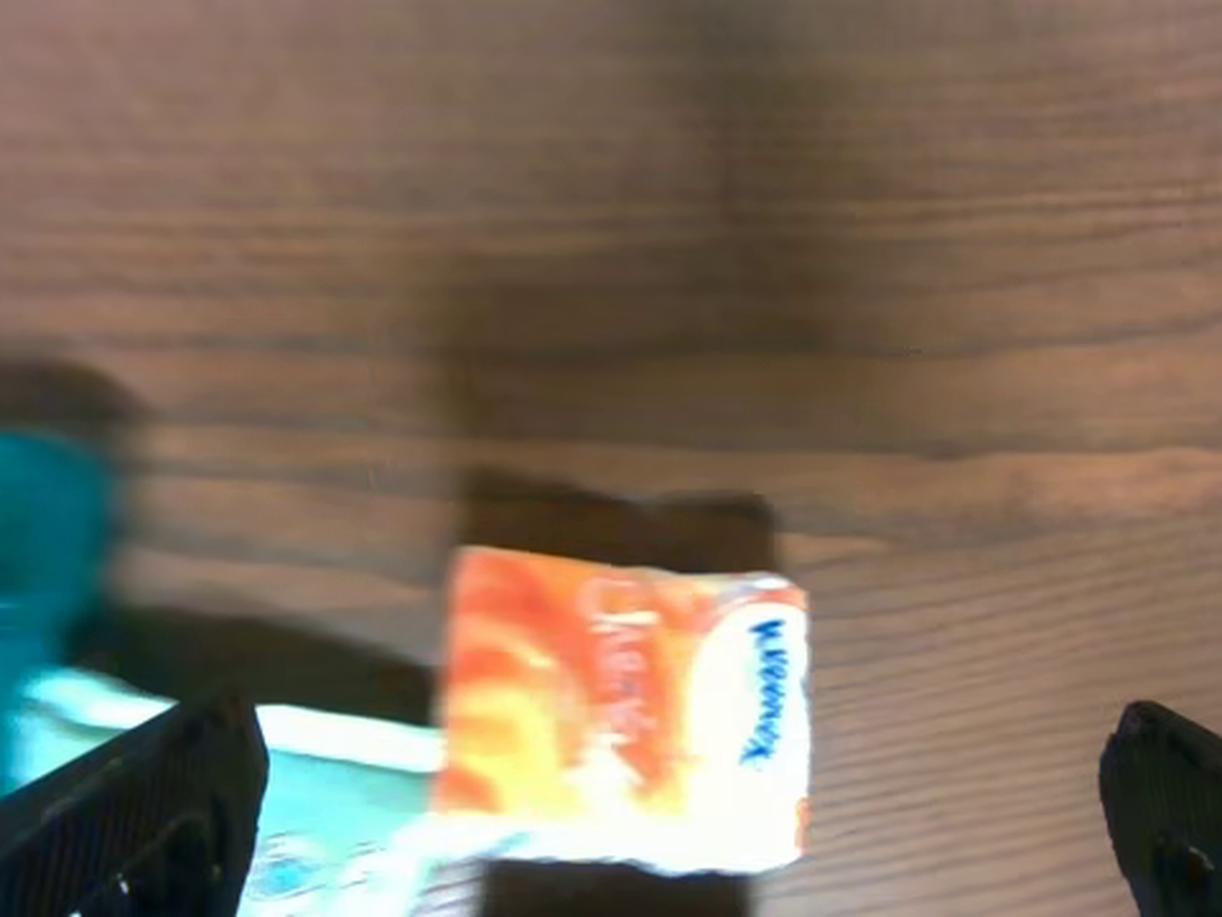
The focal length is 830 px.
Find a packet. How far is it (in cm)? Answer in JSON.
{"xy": [627, 724], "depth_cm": 15.4}
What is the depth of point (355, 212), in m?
0.186
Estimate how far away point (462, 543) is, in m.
0.182
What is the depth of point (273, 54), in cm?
18.6
